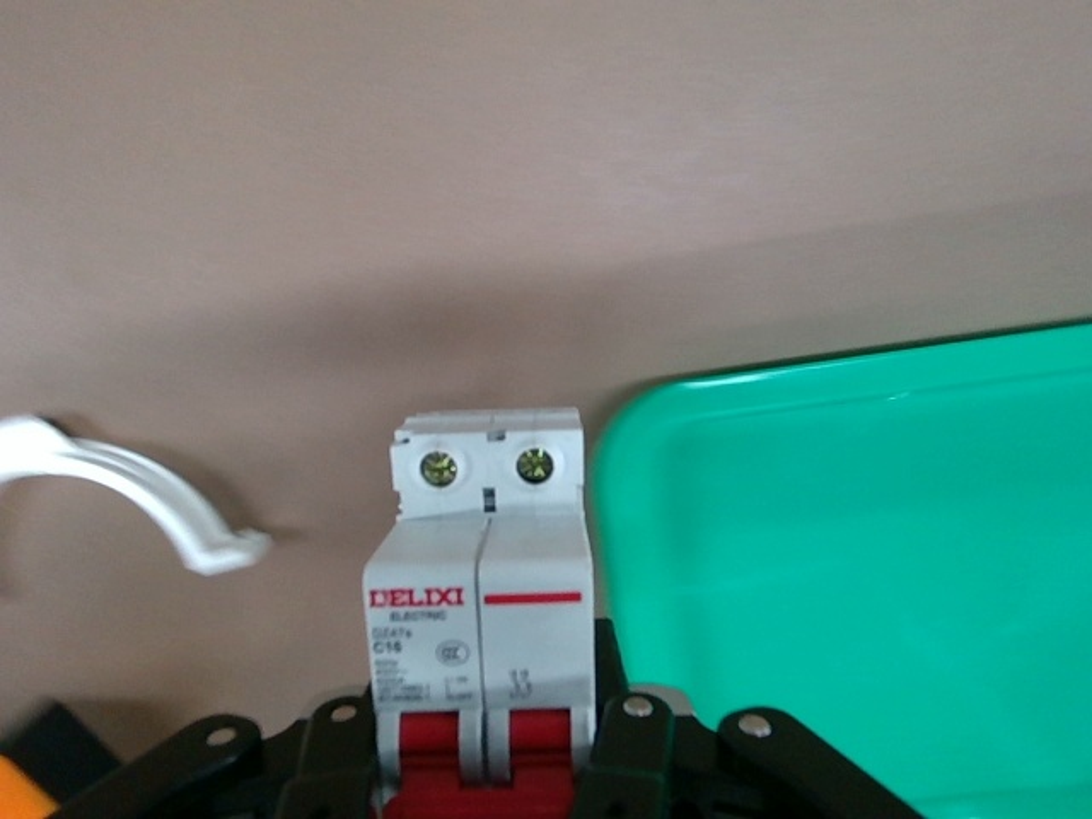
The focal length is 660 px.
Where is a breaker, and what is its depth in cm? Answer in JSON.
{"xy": [480, 606], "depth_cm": 11.1}
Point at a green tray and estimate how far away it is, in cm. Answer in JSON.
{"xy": [847, 541], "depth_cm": 27.0}
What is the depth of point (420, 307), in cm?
25.1
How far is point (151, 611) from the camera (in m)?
0.287
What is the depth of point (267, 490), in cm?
27.1
